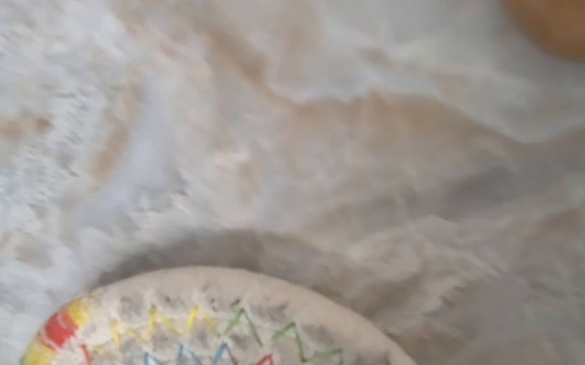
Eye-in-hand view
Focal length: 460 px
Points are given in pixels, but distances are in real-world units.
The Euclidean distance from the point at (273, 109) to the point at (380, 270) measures 3 centimetres.
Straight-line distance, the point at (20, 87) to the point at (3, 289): 4 centimetres.
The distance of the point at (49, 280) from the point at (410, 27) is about 8 centimetres.
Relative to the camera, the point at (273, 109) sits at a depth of 8 centimetres.
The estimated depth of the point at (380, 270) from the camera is 8 centimetres.
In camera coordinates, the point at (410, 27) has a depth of 8 centimetres.
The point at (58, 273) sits 9 centimetres from the camera.
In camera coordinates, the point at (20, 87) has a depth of 9 centimetres.
